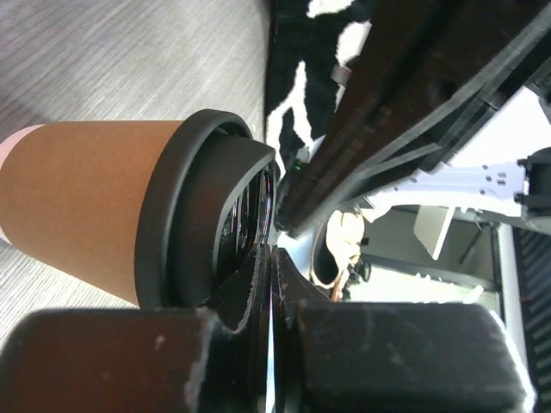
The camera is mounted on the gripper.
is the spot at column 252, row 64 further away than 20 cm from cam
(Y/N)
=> Y
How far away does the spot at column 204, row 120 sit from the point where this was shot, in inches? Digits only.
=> 4.5
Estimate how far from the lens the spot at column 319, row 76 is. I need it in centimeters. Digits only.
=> 40.8
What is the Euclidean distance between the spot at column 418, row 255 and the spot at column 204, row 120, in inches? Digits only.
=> 176.7
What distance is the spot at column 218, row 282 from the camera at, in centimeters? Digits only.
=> 11.0
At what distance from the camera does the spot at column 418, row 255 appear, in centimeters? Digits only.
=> 418.0
